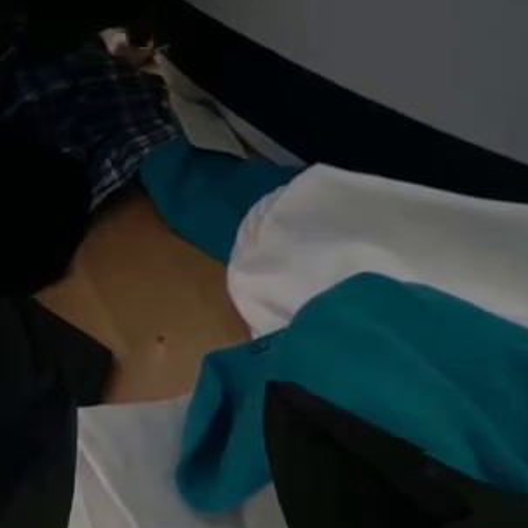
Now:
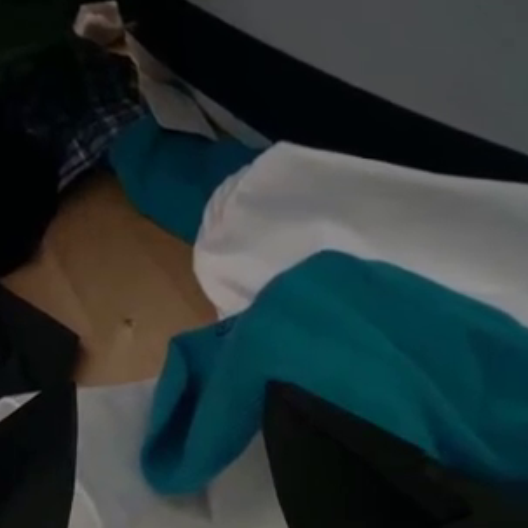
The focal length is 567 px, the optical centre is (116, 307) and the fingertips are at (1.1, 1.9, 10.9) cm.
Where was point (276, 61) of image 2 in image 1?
[311, 84]
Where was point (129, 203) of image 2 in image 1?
[162, 221]
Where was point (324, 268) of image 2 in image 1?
[363, 290]
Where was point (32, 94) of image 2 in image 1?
[66, 114]
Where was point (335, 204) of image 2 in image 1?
[372, 227]
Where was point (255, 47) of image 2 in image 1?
[290, 70]
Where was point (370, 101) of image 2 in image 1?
[406, 124]
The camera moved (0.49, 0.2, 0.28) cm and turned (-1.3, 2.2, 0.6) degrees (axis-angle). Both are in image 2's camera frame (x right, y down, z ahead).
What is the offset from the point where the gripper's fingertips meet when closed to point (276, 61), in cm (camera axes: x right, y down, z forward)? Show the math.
Same point in image 1: (311, 84)
Lens distortion: small
With the camera's turn undone = (311, 84) rotated by (1.3, -2.2, -0.6) degrees = (286, 70)
Parallax in x = 286 - 276 = 10 px
Pixels from centre = 286 - 116 = 170 px
Depth = (focal length × move right - pixels from centre × move ahead) / parallax = (567 × 0.49 - 170 × 0.28) / 10 = (277.83 - 47.6) / 10 = 230.23 / 10 = 23.0 cm
Right of the camera = (x - centre x) × depth / focal length = (276 - 116) × 23.0 / 567 = 6.5 cm
Down from the camera = (y - centre y) × depth / focal length = (61 - 307) × 23.0 / 567 = -10.0 cm
Offset = (right, down, depth) - fingertips = (6.5, -10.0, 23.0) - (1.1, 1.9, 10.9) = (5.4, -11.9, 12.1) cm
Would closing now pinch that exact spot? no
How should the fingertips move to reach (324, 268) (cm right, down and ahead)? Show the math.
Same point in image 1: (363, 290)
Lens distortion: small
With the camera's turn undone = (363, 290) rotated by (1.3, -2.2, -0.6) degrees = (337, 275)
Parallax in x = 337 - 324 = 13 px
Pixels from centre = 337 - 116 = 221 px
Depth = (focal length × move right - pixels from centre × move ahead) / parallax = (567 × 0.49 - 221 × 0.28) / 13 = (277.83 - 61.88) / 13 = 215.95 / 13 = 16.6 cm
Right of the camera = (x - centre x) × depth / focal length = (324 - 116) × 16.6 / 567 = 6.1 cm
Down from the camera = (y - centre y) × depth / focal length = (268 - 307) × 16.6 / 567 = -1.1 cm
Offset = (right, down, depth) - fingertips = (6.1, -1.1, 16.6) - (1.1, 1.9, 10.9) = (5.0, -3.0, 5.7) cm
Would closing now pinch that exact spot? no
